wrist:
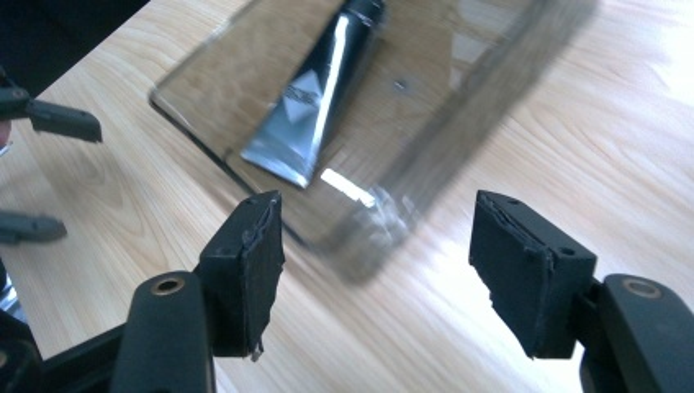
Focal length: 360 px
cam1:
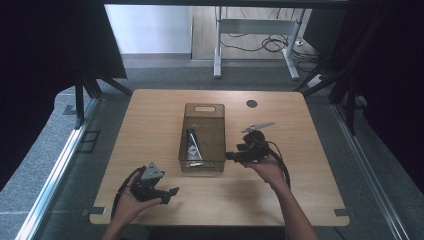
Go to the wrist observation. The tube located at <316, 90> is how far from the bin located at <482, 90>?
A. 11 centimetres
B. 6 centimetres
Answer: A
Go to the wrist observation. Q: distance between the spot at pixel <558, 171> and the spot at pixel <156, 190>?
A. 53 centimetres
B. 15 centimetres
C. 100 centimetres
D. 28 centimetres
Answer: D
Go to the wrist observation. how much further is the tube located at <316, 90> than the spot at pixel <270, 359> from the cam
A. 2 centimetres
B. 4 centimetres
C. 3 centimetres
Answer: B
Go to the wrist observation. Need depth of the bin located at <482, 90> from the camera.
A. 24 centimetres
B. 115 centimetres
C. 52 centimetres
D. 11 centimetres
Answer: A
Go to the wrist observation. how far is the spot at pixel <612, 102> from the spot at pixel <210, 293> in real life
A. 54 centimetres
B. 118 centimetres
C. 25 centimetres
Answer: C
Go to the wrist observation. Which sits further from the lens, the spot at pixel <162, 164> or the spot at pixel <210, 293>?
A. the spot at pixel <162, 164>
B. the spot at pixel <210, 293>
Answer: A
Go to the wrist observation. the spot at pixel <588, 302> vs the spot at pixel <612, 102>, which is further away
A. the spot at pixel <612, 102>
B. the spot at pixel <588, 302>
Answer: A
